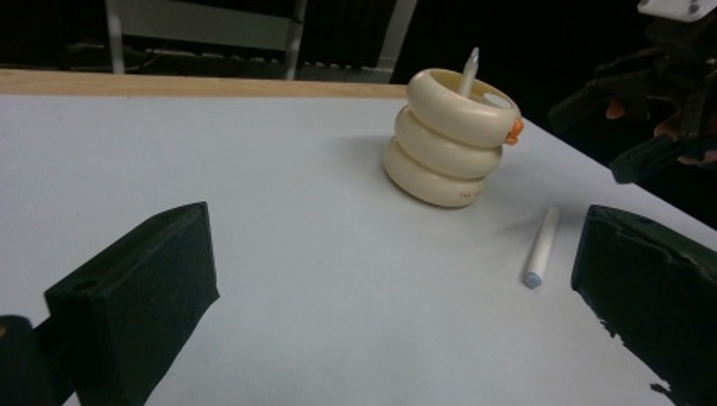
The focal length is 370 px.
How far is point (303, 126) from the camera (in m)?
0.389
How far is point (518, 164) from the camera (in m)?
0.478
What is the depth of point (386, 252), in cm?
26.6
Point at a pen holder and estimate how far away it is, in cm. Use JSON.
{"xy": [454, 129], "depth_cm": 28.8}
